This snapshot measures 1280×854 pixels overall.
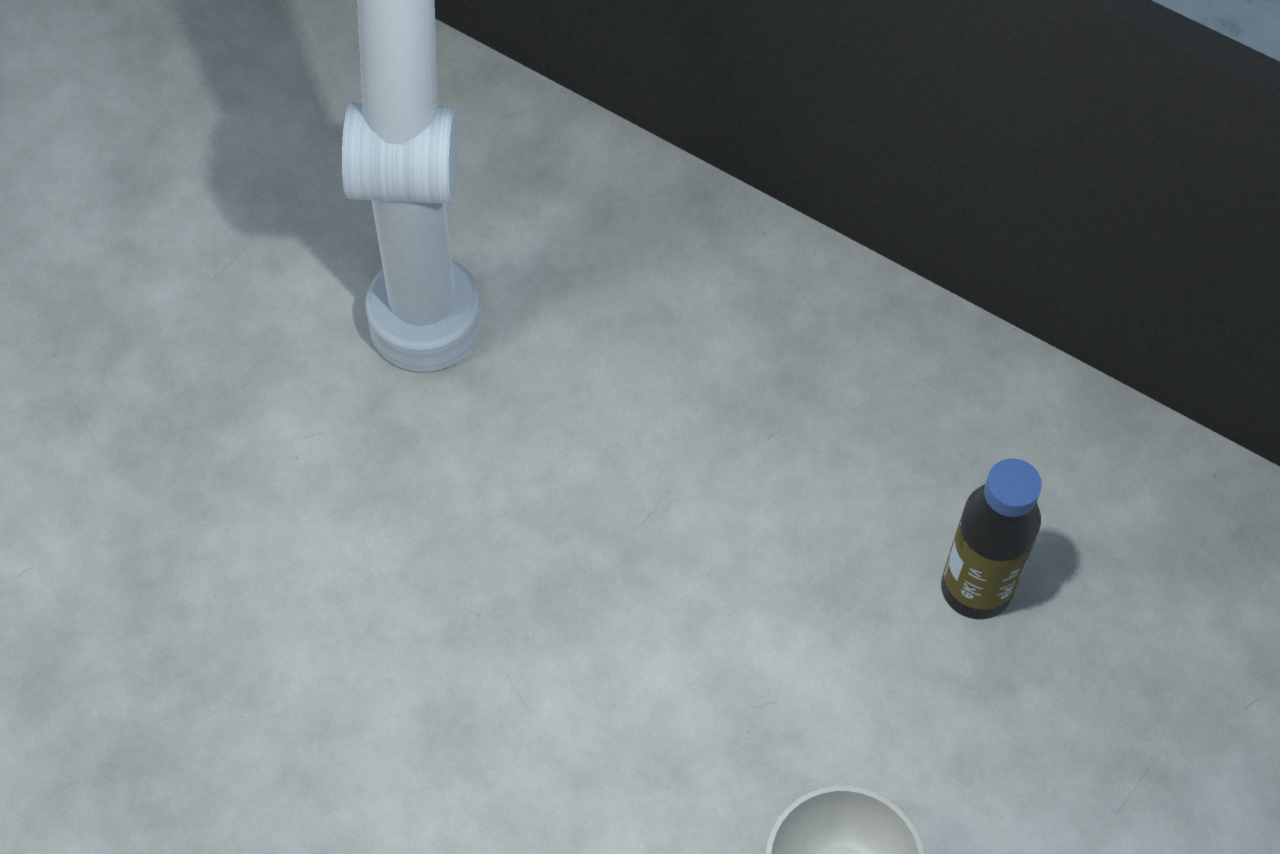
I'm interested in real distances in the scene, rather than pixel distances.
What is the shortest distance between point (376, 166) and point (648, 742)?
369 millimetres

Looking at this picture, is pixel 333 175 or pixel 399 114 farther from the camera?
pixel 333 175

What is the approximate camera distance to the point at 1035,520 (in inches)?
47.50

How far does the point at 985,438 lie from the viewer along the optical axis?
1.35 metres

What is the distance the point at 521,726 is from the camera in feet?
4.12

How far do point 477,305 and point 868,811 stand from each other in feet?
1.32

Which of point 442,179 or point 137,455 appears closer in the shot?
point 442,179

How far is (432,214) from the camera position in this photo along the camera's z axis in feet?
4.11

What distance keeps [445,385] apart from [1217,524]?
49.3cm

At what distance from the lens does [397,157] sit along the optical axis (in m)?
1.20

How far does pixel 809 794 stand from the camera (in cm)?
120.9

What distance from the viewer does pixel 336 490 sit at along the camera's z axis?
1.33m

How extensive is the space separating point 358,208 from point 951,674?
502mm

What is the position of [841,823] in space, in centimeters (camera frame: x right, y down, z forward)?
(11.5, 22.7, 122.2)

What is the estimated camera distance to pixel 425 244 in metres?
1.27

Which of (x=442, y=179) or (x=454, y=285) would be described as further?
(x=454, y=285)

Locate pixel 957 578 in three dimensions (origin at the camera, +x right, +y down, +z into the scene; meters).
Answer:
(0.188, 0.090, 1.265)
